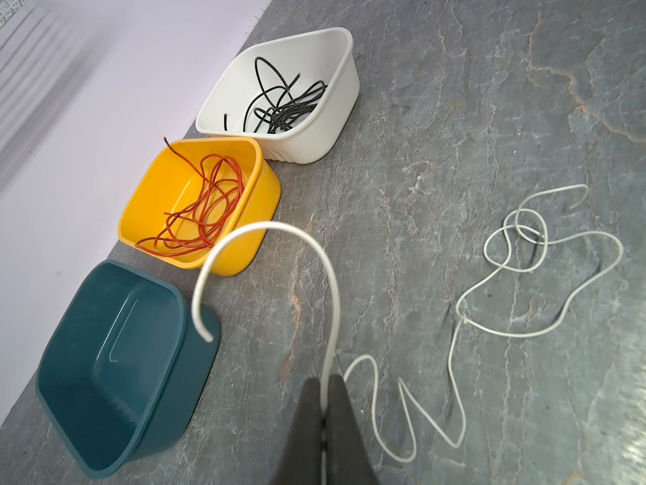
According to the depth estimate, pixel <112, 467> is 228 mm from the camera.
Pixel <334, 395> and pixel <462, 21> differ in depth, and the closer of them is pixel <334, 395>.
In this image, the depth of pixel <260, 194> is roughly 315 mm.
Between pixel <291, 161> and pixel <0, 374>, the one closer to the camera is pixel <291, 161>.
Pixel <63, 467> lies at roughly 349 mm from the camera.
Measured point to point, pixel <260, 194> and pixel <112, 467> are 266 mm apart.
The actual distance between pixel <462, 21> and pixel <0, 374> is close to 877 mm.
